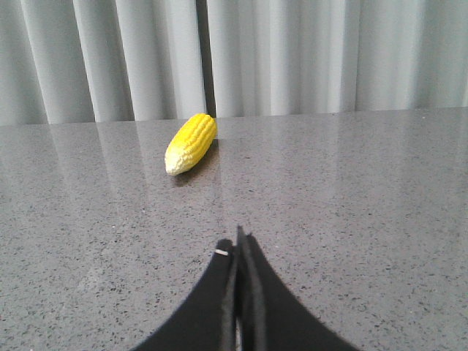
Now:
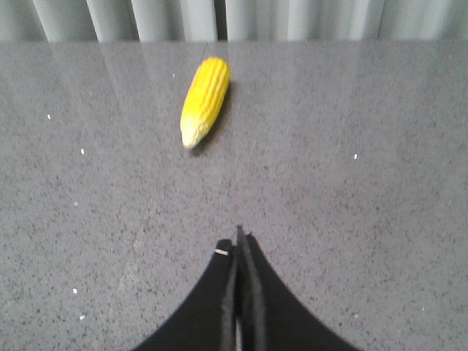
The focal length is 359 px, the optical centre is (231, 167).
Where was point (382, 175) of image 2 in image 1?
[371, 191]
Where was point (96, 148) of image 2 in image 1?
[77, 185]
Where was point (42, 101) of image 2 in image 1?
[32, 158]
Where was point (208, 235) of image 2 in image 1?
[186, 241]
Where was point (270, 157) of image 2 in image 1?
[256, 184]
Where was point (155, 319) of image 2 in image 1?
[115, 314]
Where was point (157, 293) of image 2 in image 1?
[122, 291]
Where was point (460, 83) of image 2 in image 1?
[436, 132]
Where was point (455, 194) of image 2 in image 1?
[450, 201]
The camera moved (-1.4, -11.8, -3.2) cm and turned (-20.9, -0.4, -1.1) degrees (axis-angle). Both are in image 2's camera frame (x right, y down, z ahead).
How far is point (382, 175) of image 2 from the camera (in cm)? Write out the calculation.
In image 1: (371, 191)
Lens distortion: small
Without the rotation = (371, 191) rotated by (20.9, 0.4, 1.1) degrees = (381, 60)
Parallax in y = 60 - 175 = -115 px
Pixels from centre = 60 - 167 = -107 px
Depth = (focal length · move down - pixels from centre · move ahead) / parallax = (359 · (-11.8) - (-107) · (-3.2)) / (-115) = (-4236.2 - 342.4) / (-115) = -4578.6 / (-115) = 39.8 cm
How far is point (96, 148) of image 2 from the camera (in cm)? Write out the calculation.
In image 1: (77, 185)
Lens distortion: small
Without the rotation = (77, 185) rotated by (20.9, 0.4, 1.1) degrees = (73, 47)
Parallax in y = 47 - 148 = -101 px
Pixels from centre = 47 - 167 = -120 px
Depth = (focal length · move down - pixels from centre · move ahead) / parallax = (359 · (-11.8) - (-120) · (-3.2)) / (-101) = (-4236.2 - 384) / (-101) = -4620.2 / (-101) = 45.7 cm
